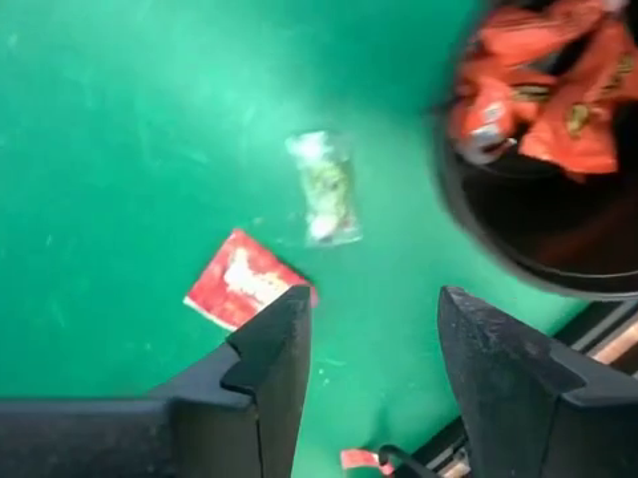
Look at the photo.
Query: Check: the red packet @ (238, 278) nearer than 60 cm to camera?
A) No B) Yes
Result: B
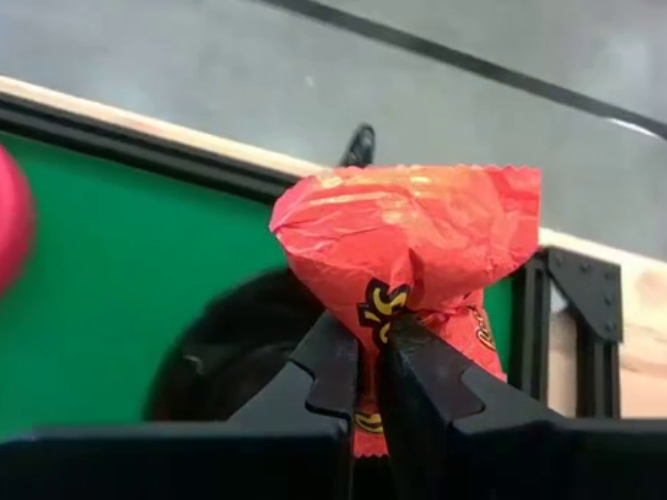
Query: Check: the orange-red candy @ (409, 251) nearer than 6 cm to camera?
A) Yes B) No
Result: B
